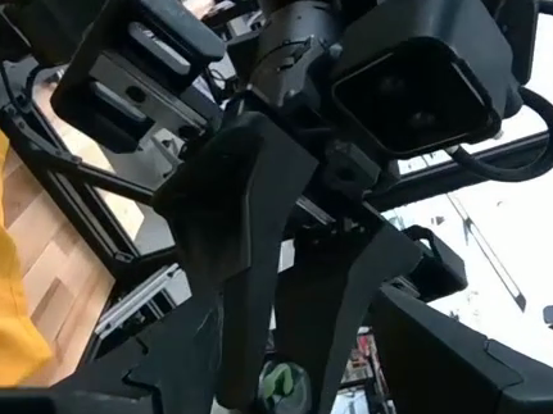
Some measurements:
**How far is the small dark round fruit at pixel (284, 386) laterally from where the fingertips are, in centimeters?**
0.5 centimetres to the left

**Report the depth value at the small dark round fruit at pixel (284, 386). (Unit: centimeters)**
about 12.4 centimetres

